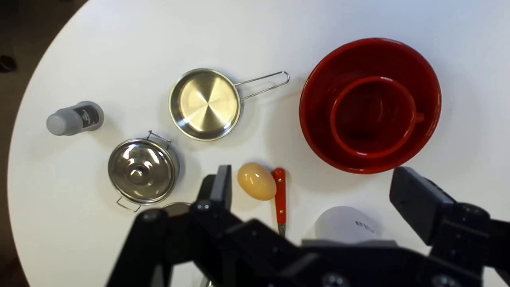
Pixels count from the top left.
Judging by the image, how wide do you think the egg is? Tell me briefly. About 4.3 centimeters, judging by the image.
How far away does the cup sit from the point where this was shot? Answer in a sentence. It's about 39.4 centimeters away.
The small pan @ (207, 104) to the cup @ (344, 224), how far? Tell me briefly. 25.0 centimeters
What's the distance to the red-handled fork from the camera position? Tell me briefly. Close to 43.5 centimeters.
